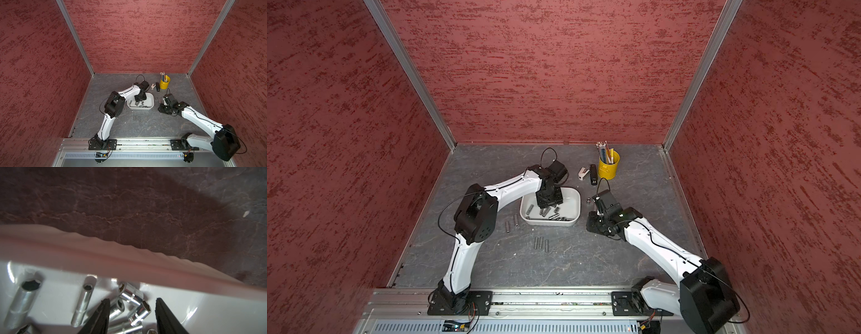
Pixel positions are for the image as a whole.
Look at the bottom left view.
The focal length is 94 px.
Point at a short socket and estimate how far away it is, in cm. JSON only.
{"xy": [139, 313], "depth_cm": 11.0}
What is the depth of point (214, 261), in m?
0.117
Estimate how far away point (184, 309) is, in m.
0.137
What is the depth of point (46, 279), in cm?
9.2
